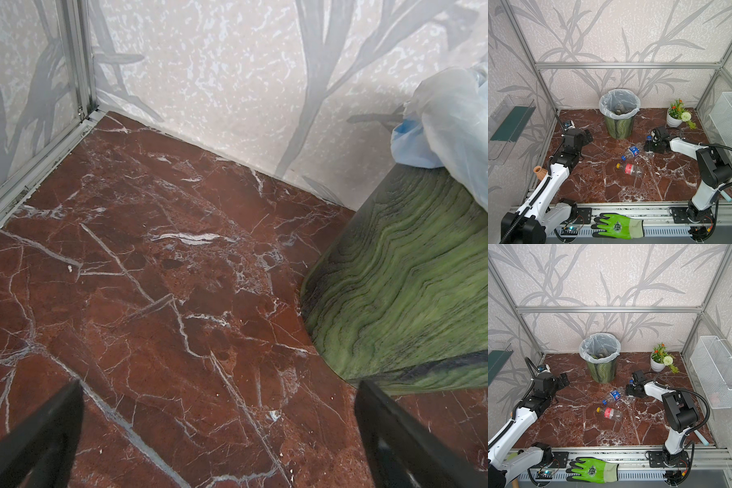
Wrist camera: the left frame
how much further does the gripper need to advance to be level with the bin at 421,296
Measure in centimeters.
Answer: 10.9 centimeters ahead.
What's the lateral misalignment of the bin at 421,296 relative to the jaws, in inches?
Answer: My estimate is 6.3 inches to the right.
